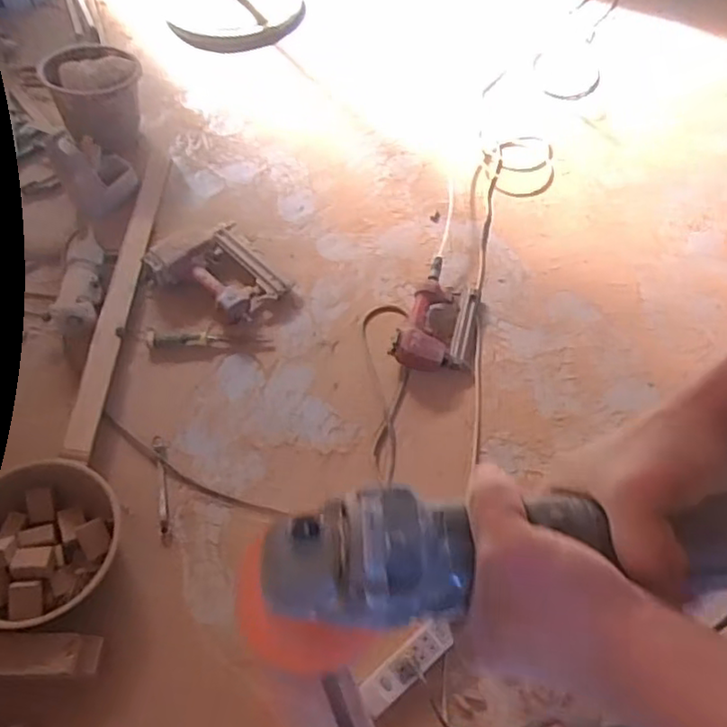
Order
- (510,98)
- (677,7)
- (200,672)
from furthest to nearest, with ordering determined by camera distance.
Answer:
(677,7) → (510,98) → (200,672)

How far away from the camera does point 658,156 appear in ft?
5.67

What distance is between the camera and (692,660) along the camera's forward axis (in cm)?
25.6

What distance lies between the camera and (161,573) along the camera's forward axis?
43.17 inches

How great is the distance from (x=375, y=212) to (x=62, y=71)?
795mm

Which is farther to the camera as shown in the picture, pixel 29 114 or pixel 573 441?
pixel 29 114

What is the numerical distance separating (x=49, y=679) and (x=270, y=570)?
829 millimetres

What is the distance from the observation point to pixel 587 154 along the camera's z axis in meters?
1.72

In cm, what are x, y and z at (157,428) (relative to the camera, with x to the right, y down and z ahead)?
(-39.6, 12.6, 123.6)

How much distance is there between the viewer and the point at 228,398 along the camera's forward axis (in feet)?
4.24

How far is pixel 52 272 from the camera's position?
144.4 cm

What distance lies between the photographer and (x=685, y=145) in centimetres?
176.9

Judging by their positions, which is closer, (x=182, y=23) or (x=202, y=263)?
(x=202, y=263)

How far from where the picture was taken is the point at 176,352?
4.360 feet

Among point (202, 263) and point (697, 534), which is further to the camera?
point (202, 263)

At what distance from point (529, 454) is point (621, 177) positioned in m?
0.86

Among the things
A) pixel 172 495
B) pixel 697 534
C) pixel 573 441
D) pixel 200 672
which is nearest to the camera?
pixel 697 534

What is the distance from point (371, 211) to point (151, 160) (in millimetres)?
573

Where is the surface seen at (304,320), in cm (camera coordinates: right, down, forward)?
(-12.8, -9.3, 139.5)

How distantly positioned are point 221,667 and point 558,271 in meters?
1.10

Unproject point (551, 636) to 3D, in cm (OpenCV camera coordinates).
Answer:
(8.1, 11.7, 27.5)

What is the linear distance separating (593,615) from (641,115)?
186.3 centimetres

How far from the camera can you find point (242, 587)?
112.2 cm
